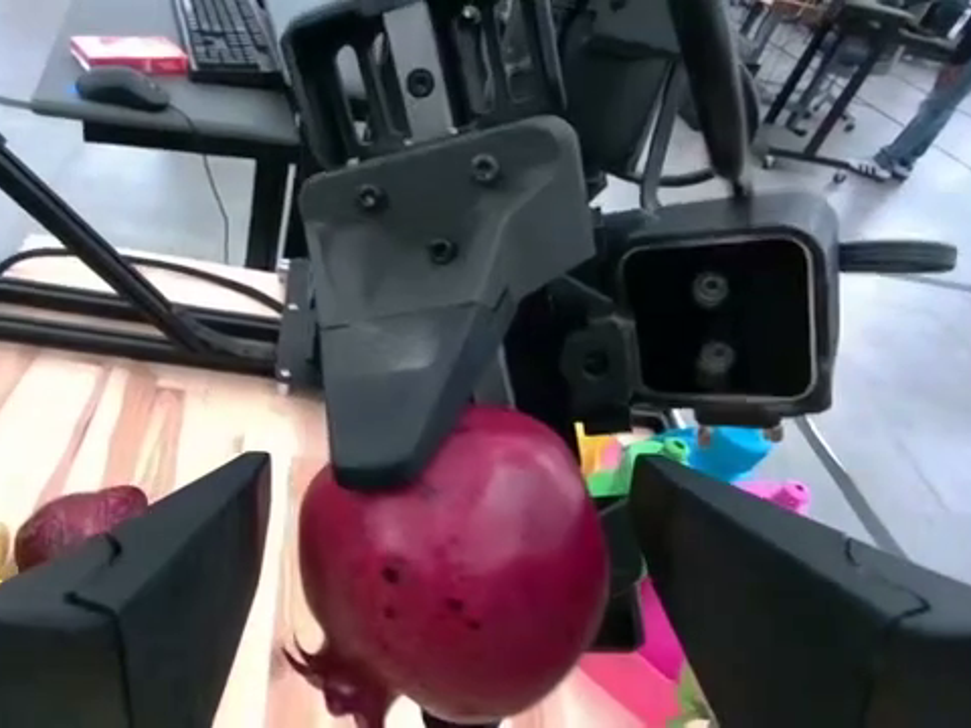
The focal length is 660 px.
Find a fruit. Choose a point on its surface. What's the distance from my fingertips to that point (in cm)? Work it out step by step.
Where the fingertips would meet: pixel (456, 479), depth ≈ 10.9 cm
Fruit: pixel (456, 563), depth ≈ 9.3 cm
Forward = object depth - fingertip depth = 9.3 - 10.9 = -1.6 cm
Right of the fingertips ≈ -0.1 cm
Down from the fingertips ≈ 0.9 cm
Total distance = √(forward² + right² + down²) = √((-1.6)² + (-0.1)² + 0.9²) = 1.8 cm
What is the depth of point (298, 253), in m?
1.121
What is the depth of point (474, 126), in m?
0.140
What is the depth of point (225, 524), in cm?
8.4
